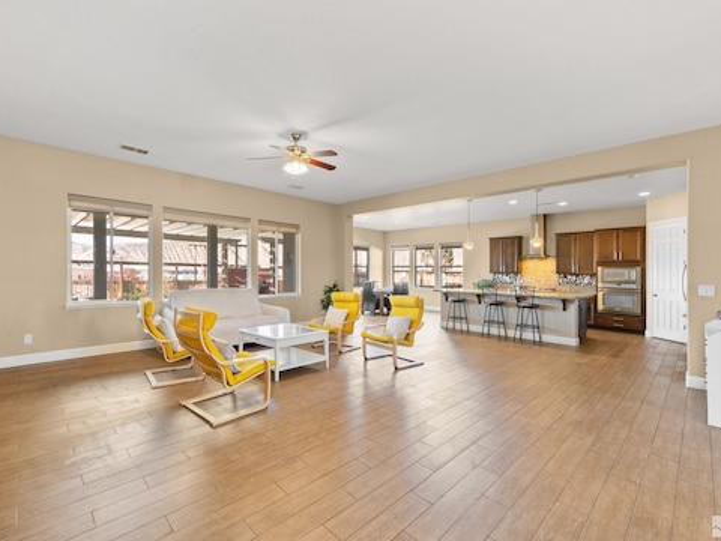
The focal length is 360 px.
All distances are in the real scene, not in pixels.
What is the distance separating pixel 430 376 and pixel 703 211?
11.6 feet

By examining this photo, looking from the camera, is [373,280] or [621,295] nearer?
[621,295]

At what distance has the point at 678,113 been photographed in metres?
4.02

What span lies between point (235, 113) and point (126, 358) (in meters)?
3.73

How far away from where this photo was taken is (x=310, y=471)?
2313 mm

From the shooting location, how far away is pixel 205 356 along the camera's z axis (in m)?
3.06

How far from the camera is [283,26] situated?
238 centimetres

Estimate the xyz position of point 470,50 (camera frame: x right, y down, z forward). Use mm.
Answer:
(792, -1625, 2764)

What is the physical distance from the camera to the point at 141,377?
13.2ft

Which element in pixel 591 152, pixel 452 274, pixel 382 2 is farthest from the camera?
pixel 452 274

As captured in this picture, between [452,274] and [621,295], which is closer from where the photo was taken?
[621,295]

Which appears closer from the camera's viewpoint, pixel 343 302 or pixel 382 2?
pixel 382 2

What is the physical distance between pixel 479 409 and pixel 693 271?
3048mm

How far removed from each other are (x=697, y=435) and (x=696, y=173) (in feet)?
9.52

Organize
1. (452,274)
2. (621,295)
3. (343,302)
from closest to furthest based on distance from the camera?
(343,302) < (621,295) < (452,274)

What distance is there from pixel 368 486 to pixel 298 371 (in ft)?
8.15

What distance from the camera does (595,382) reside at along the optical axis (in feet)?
15.1

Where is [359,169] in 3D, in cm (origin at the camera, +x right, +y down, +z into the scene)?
(-5, -160, 572)

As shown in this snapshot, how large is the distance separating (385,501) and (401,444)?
72 centimetres

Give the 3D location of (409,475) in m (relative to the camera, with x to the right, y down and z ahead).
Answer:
(0.29, 1.31, 2.34)

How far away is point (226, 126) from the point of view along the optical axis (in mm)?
3947

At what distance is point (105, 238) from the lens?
510 cm

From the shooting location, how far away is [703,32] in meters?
2.72
